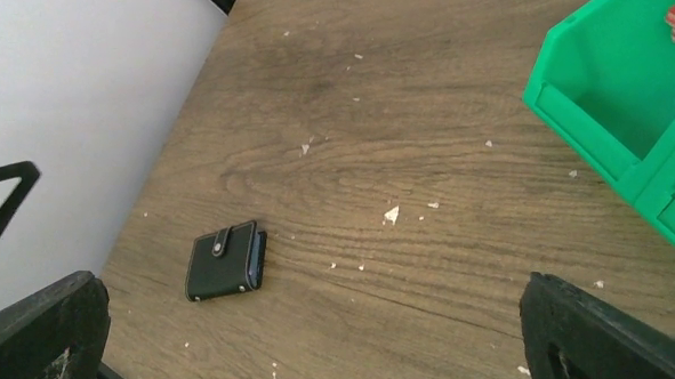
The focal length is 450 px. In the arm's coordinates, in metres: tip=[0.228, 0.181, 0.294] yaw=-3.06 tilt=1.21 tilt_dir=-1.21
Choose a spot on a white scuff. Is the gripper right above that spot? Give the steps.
White scuff: pixel (392, 214)
Going straight down, the gripper lands: below the image
Error right in the image ≈ -0.109 m
Error up in the image ≈ 0.184 m
Image right, in the arm's axes = (cos(yaw), sin(yaw)) = (cos(-3.06), sin(-3.06)) = (-0.997, -0.082)
Image up, in the arm's axes = (-sin(yaw), cos(yaw)) = (0.082, -0.997)
Move = error right × image right + error up × image up = -0.109 × (-0.997, -0.082) + 0.184 × (0.082, -0.997) = (0.124, -0.175) m
New position = tip + move = (0.228, 0.181) + (0.124, -0.175) = (0.352, 0.006) m
Distance to move = √(0.124² + (-0.175)²) = 0.214 m
Lined up (within 0.02 m)? 0.214 ≥ 0.02, so no
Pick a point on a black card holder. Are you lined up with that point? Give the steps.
Black card holder: pixel (226, 259)
Going straight down, the gripper lands: below the image
Error right in the image ≈ -0.311 m
Error up in the image ≈ 0.182 m
Image right, in the arm's axes = (cos(yaw), sin(yaw)) = (cos(-3.06), sin(-3.06)) = (-0.997, -0.082)
Image up, in the arm's axes = (-sin(yaw), cos(yaw)) = (0.082, -0.997)
Move = error right × image right + error up × image up = -0.311 × (-0.997, -0.082) + 0.182 × (0.082, -0.997) = (0.325, -0.156) m
New position = tip + move = (0.228, 0.181) + (0.325, -0.156) = (0.553, 0.025) m
Distance to move = √(0.325² + (-0.156)²) = 0.361 m
Lined up (within 0.02 m)? 0.361 ≥ 0.02, so no
